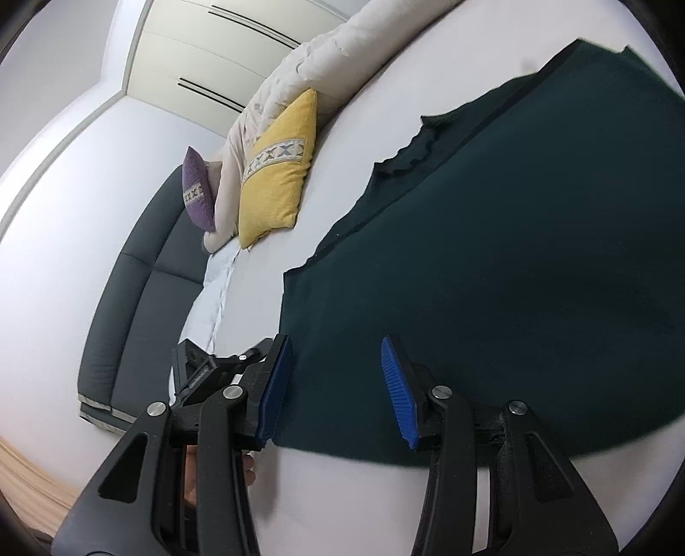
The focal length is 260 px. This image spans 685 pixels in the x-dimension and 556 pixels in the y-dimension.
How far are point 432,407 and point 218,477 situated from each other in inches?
2.48

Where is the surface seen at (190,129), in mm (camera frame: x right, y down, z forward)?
(-1636, -1650, 2270)

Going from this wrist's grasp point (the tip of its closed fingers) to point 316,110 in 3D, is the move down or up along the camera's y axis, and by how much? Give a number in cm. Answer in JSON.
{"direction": "up", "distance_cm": 49.2}

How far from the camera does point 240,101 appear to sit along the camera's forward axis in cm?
222.4

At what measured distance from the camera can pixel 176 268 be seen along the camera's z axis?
5.189ft

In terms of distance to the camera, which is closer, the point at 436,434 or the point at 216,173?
the point at 436,434

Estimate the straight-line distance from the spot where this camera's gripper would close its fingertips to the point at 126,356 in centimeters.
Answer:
185.1

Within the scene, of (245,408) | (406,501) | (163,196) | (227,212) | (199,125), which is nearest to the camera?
(245,408)

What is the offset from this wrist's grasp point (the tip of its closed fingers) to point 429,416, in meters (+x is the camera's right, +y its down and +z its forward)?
(0.026, 0.004, -0.062)

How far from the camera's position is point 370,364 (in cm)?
18.0

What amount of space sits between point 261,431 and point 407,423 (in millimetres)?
42

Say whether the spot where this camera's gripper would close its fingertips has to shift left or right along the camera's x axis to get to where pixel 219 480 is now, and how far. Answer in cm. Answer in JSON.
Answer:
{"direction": "left", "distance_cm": 2.7}

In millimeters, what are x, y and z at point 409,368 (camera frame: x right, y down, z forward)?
(26, 33, 90)

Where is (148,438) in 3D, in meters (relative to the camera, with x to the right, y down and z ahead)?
(-0.052, 0.044, 0.049)

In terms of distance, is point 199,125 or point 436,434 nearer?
point 436,434

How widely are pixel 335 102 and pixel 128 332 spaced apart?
69.82 inches

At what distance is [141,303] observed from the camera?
142.2 centimetres

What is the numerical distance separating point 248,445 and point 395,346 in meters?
0.069

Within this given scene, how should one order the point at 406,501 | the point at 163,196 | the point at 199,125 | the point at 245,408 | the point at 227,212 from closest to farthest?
the point at 245,408 → the point at 406,501 → the point at 227,212 → the point at 163,196 → the point at 199,125

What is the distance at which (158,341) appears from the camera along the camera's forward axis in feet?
4.625

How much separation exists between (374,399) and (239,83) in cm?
299.7

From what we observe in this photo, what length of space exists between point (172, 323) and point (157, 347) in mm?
199

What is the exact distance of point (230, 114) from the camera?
2.338m

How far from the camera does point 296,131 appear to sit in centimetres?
57.6

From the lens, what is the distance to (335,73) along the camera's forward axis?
0.541 metres

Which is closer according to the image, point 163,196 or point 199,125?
point 163,196

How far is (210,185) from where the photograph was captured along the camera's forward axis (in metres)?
1.208
